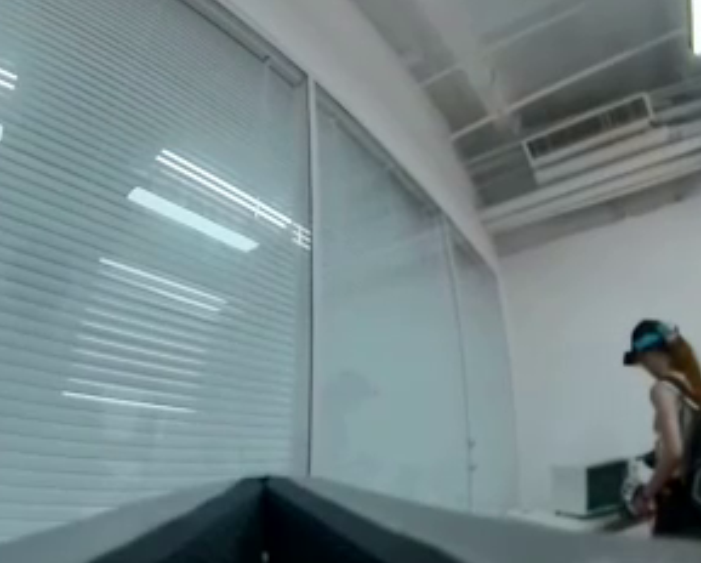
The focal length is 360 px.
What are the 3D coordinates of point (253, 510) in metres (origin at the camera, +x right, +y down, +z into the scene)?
(-0.024, 0.064, 0.089)

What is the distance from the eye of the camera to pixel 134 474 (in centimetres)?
54.9

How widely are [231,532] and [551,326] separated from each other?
12.252 ft

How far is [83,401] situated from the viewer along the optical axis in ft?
1.66

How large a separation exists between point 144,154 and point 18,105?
0.997 ft

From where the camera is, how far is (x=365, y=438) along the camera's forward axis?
1187 mm

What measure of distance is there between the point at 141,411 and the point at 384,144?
1.73 meters

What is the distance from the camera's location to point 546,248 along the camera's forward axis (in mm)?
3579

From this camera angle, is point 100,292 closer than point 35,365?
No

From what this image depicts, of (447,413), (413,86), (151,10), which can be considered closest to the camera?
(151,10)

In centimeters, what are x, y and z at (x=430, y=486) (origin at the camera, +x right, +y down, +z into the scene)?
(38.7, 88.0, 151.8)

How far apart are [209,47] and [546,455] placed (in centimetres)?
358.7

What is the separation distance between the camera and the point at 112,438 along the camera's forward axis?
1.755 ft

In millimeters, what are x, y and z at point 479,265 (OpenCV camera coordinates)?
(1022, -127, 2994)

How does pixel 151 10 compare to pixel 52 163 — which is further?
pixel 151 10

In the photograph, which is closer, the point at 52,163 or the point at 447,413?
the point at 52,163

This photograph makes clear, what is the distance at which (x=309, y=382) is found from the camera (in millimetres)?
1022

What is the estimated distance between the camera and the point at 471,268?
2767mm

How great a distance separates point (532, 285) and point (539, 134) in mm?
1415

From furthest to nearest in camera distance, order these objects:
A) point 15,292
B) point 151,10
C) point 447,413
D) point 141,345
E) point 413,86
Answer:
point 413,86 > point 447,413 > point 151,10 > point 141,345 > point 15,292

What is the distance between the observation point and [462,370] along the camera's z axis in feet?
6.84

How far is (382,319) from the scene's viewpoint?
145.5 cm

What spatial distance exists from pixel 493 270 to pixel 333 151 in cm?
239.3
